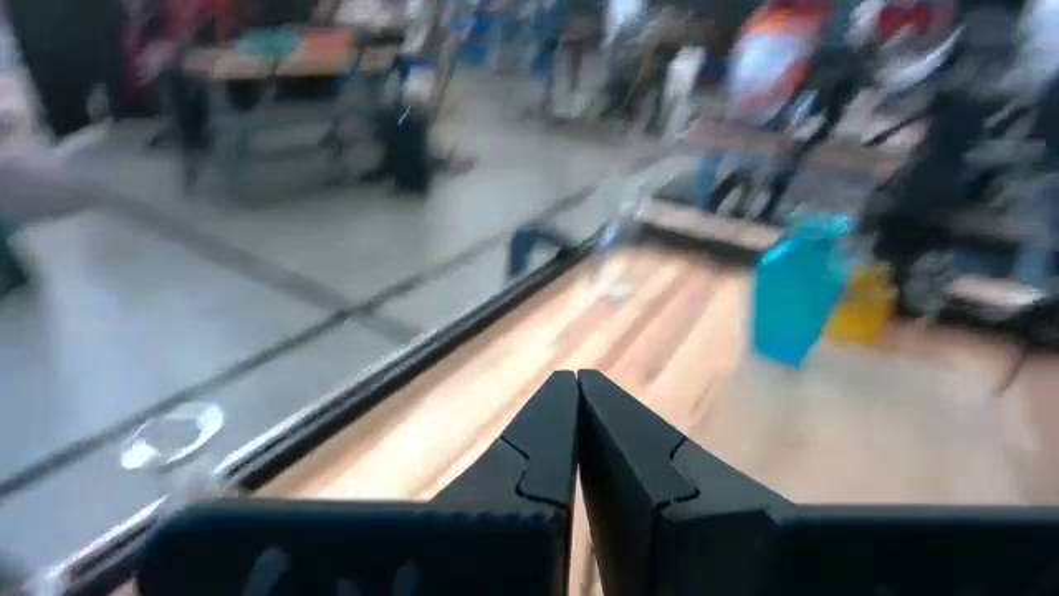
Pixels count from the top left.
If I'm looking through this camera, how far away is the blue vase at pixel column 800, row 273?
43.2 centimeters.

